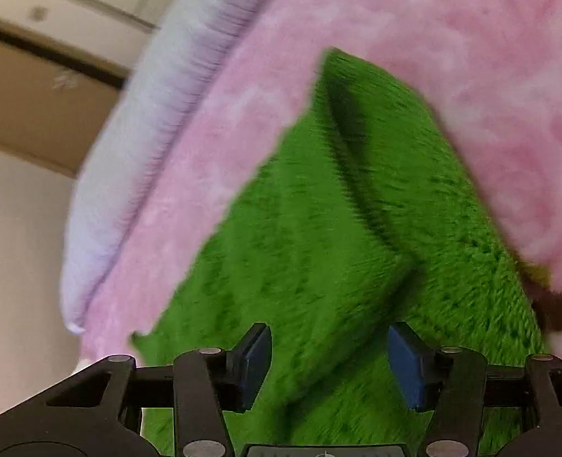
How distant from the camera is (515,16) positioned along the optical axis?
177 mm

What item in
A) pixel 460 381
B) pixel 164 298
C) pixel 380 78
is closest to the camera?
pixel 460 381

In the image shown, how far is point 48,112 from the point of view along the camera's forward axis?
1.931 metres

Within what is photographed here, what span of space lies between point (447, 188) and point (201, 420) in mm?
140

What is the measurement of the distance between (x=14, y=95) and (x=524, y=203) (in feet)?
7.755

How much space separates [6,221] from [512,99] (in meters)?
2.436

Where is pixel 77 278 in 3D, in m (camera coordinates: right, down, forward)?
(-0.555, 0.132, 1.028)

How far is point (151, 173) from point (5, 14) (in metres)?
1.656

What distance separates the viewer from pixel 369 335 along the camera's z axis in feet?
0.549

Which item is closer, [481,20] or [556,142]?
[556,142]

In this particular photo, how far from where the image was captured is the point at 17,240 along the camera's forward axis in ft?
6.472

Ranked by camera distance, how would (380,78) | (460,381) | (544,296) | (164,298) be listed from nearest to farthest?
1. (460,381)
2. (544,296)
3. (380,78)
4. (164,298)

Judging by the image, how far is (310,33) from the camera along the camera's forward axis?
400 mm

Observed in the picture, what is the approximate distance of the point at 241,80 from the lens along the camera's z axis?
53.1 cm

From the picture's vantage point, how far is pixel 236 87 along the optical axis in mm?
540

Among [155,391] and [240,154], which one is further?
[240,154]

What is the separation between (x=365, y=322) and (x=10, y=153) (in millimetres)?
2577

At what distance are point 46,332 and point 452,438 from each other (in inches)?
88.10

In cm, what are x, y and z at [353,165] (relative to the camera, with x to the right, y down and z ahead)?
(3.7, -3.2, 20.8)

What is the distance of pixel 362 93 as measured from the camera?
0.721 ft

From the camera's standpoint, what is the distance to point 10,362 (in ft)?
5.336

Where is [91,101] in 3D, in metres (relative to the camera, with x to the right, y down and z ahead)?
(-0.996, -0.650, 1.931)

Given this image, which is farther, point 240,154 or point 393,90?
point 240,154
